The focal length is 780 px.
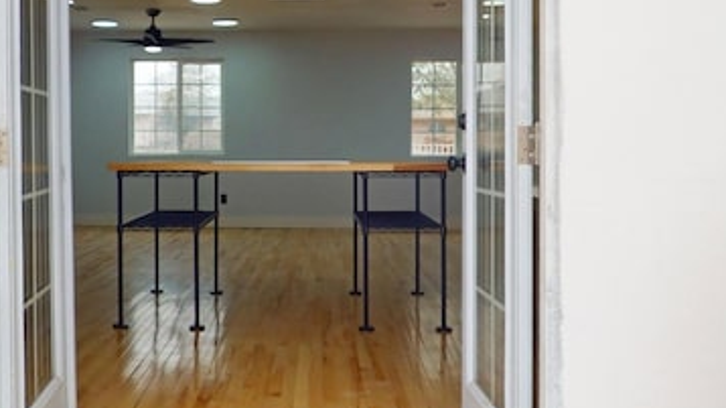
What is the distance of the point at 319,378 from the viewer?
345 centimetres

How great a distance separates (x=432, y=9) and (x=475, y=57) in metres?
4.82

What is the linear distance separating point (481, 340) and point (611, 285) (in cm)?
70

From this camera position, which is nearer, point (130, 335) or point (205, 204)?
point (130, 335)

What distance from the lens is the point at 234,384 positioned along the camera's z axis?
3.32 meters

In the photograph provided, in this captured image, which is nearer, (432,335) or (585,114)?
(585,114)

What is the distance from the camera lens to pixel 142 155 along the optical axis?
8888 mm

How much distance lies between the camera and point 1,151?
196 cm

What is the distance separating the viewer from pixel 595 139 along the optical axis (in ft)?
6.33

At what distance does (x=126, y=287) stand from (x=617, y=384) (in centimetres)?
408

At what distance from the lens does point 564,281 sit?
1956 mm

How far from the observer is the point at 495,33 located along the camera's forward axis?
234cm

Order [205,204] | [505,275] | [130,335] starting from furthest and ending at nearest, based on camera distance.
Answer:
[205,204]
[130,335]
[505,275]

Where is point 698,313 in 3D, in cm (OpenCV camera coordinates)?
(79, 26, 199)

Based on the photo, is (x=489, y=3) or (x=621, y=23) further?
(x=489, y=3)

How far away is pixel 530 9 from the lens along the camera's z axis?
208 cm

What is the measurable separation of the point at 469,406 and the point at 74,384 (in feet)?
4.54

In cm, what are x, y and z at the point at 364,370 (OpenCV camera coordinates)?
(0, 74, 359)

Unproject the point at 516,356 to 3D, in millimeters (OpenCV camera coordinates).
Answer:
(405, 405, 2189)

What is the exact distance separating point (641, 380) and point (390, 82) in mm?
7191

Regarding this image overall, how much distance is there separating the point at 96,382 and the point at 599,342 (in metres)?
2.17

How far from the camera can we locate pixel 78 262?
20.8ft

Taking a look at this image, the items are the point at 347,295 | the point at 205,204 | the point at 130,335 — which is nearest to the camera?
the point at 130,335
